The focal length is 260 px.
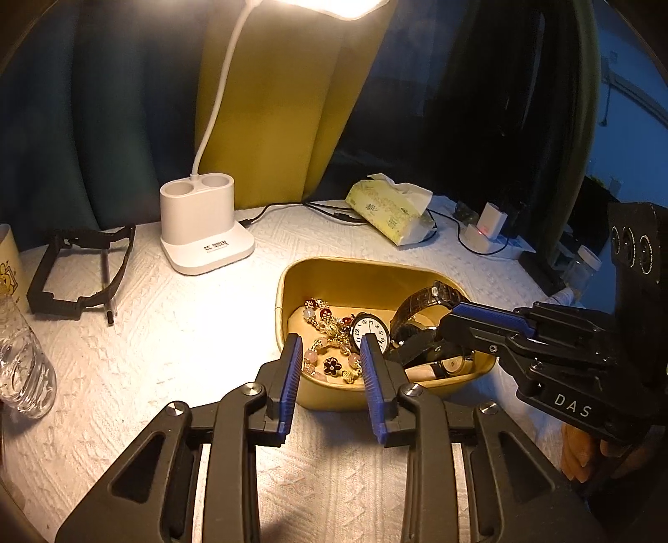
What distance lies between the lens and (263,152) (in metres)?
0.312

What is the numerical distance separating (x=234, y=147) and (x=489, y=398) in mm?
403

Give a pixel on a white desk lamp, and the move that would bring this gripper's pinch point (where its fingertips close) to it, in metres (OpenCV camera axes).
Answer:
[205,234], offset (-0.143, -0.079, 0.135)

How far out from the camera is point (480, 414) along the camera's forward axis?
0.203 ft

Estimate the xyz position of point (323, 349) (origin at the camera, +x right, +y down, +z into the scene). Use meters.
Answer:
(-0.006, 0.060, 0.196)

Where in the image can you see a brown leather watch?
[430, 298]

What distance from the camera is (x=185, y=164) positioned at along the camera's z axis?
0.289 m

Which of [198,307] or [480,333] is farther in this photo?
[198,307]

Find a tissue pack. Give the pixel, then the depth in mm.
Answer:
(388, 209), 345 mm

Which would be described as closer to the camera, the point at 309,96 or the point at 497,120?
the point at 309,96

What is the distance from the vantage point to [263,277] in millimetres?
258

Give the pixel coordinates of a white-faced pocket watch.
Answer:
(372, 327)

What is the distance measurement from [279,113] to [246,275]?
0.686 ft

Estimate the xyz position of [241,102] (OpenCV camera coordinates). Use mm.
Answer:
(-108, -207, 248)

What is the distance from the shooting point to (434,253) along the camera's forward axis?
1.232 feet

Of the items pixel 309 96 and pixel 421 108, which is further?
pixel 421 108

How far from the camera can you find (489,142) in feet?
2.541

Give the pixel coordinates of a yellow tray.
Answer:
(292,272)

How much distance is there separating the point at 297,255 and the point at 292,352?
20.3cm

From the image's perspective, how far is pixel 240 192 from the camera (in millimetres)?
341

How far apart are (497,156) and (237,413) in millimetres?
1097

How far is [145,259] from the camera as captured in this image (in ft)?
0.765
